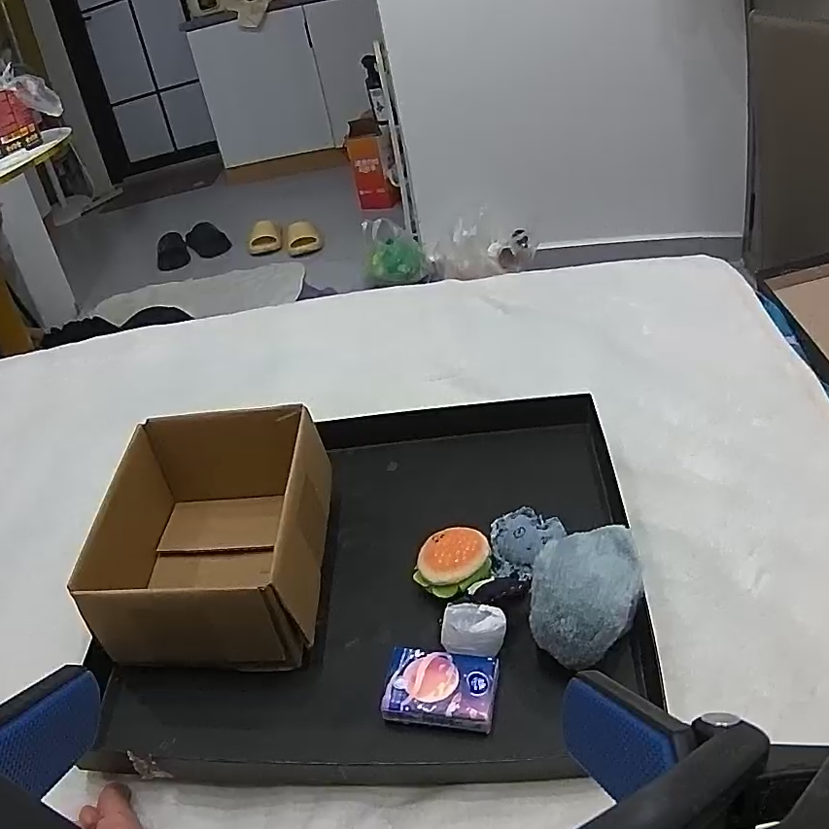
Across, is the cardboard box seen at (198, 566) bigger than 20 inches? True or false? False.
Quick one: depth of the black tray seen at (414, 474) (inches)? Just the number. 24.4
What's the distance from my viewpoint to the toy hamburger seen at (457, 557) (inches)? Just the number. 19.9
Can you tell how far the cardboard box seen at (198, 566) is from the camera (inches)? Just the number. 23.0
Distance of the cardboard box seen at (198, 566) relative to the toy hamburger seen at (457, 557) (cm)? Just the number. 21.1
